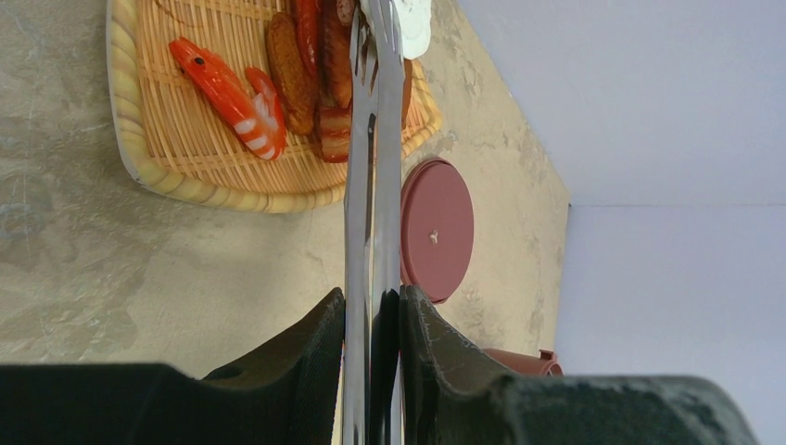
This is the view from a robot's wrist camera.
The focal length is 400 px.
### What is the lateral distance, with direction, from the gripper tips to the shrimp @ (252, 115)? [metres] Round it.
left: 0.06 metres

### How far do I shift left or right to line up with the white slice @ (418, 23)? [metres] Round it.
right: 0.02 metres

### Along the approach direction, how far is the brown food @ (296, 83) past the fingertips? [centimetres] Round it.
approximately 13 centimetres

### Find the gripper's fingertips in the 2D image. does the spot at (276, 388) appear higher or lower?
lower

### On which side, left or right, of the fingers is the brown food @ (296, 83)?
left

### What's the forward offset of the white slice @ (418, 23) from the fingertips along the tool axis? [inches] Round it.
approximately 8 inches

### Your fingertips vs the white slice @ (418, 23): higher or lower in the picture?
lower

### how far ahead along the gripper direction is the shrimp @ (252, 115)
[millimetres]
approximately 90 millimetres

